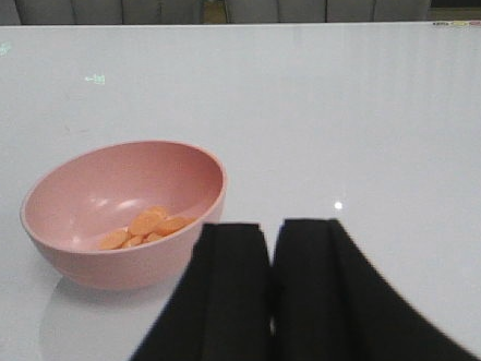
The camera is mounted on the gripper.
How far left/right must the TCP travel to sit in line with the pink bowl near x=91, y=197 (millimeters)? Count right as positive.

-133

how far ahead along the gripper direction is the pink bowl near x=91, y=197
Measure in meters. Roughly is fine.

0.26

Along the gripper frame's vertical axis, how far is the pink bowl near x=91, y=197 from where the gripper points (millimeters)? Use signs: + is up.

-132

